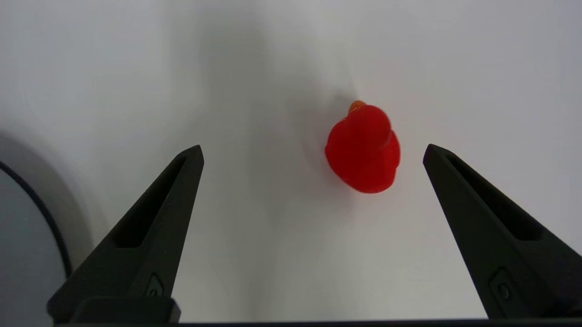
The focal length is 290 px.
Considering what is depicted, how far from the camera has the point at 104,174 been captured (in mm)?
184

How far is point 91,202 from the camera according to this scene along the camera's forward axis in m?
0.180

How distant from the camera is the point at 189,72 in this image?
20.3cm

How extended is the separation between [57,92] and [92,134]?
0.039 meters

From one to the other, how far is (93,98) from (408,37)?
0.227 m

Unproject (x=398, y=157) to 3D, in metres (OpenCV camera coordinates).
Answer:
(0.062, -0.006, 0.177)

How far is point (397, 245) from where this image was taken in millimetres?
187

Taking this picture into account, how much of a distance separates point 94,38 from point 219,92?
96mm

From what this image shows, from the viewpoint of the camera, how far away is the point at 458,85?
8.44 inches

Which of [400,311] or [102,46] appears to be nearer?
[400,311]

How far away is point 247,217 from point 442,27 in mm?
204

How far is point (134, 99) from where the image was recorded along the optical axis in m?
0.196

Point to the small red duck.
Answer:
(362, 152)

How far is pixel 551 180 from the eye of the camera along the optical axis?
0.668 ft

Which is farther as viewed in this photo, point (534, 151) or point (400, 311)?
point (534, 151)

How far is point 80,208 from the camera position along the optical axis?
0.179 m

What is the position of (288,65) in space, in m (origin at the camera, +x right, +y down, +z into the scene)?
(-0.005, -0.073, 0.209)
